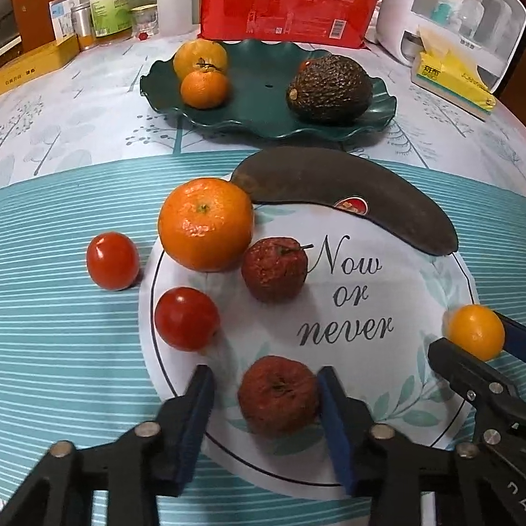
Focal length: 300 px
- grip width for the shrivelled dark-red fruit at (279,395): 3.1 centimetres
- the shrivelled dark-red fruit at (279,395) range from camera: 10.2 centimetres
